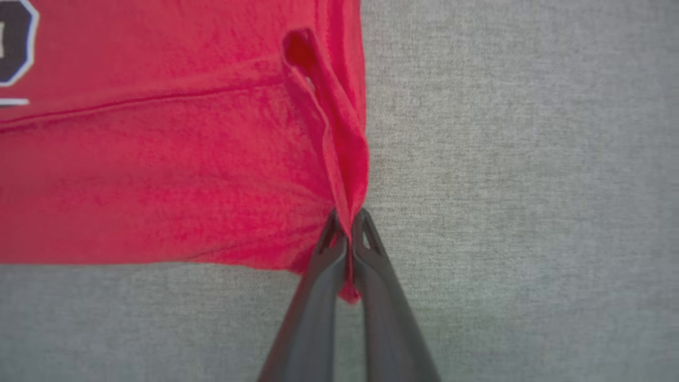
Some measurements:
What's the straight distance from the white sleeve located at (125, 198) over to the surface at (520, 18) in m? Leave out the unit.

Not in view

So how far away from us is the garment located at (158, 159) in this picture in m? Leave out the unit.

0.100

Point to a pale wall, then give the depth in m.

No pale wall in view

